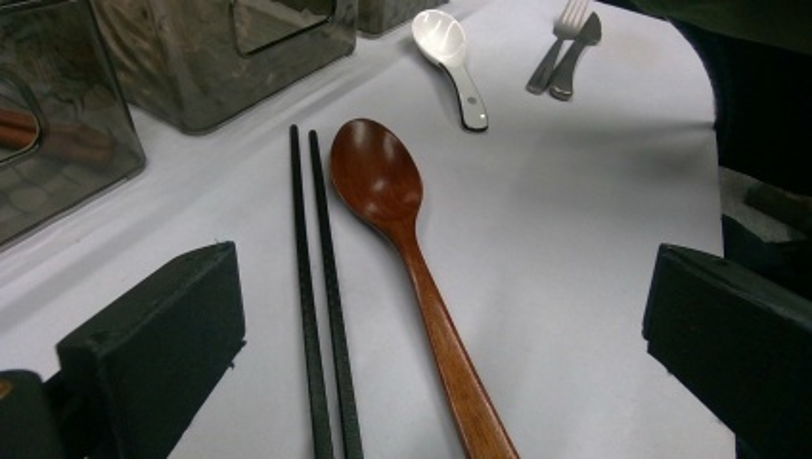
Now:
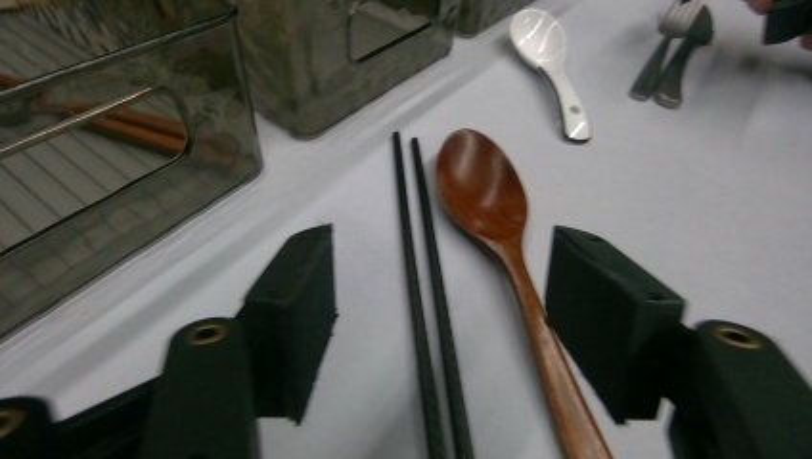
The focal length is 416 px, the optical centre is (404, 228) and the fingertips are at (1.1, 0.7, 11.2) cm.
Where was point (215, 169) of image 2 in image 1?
[84, 165]
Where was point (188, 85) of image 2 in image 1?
[33, 67]
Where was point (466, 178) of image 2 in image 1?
[360, 165]
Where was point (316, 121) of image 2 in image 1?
[208, 116]
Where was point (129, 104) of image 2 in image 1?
out of view
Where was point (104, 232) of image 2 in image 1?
out of view
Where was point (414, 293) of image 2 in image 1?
[304, 280]
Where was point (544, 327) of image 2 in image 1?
[435, 301]
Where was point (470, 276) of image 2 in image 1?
[364, 260]
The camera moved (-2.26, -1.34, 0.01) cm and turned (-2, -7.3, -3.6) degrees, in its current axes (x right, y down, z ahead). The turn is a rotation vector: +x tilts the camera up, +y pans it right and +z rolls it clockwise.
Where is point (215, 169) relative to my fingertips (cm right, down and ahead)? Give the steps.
Same point in image 1: (84, 165)
Lens distortion: small
Without the rotation = (84, 165) rotated by (2, 7.3, 3.6) degrees = (164, 139)
Disparity in x = 164 - 215 = -51 px
Pixels from centre = 164 - 404 = -240 px
Depth = (focal length * move right - pixels from centre * move ahead) / disparity = (416 * (-2.26) - (-240) * 0.01) / (-51) = (-940.16 - (-2.4)) / (-51) = -937.76 / (-51) = 18.4 cm
Right of the camera = (x - centre x) * depth / focal length = (215 - 404) * 18.4 / 416 = -8.4 cm
Down from the camera = (y - centre y) * depth / focal length = (169 - 228) * 18.4 / 416 = -2.6 cm
Offset = (right, down, depth) - fingertips = (-8.4, -2.6, 18.4) - (1.1, 0.7, 11.2) = (-9.5, -3.3, 7.2) cm
Would closing now pinch that exact spot? no
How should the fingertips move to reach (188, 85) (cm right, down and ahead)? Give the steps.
Same point in image 1: (33, 67)
Lens distortion: small
Without the rotation = (33, 67) rotated by (2, 7.3, 3.6) degrees = (124, 47)
Disparity in x = 124 - 188 = -64 px
Pixels from centre = 124 - 404 = -280 px
Depth = (focal length * move right - pixels from centre * move ahead) / disparity = (416 * (-2.26) - (-280) * 0.01) / (-64) = (-940.16 - (-2.8)) / (-64) = -937.36 / (-64) = 14.6 cm
Right of the camera = (x - centre x) * depth / focal length = (188 - 404) * 14.6 / 416 = -7.6 cm
Down from the camera = (y - centre y) * depth / focal length = (85 - 228) * 14.6 / 416 = -5.0 cm
Offset = (right, down, depth) - fingertips = (-7.6, -5.0, 14.6) - (1.1, 0.7, 11.2) = (-8.7, -5.7, 3.4) cm
Would closing now pinch that exact spot? no
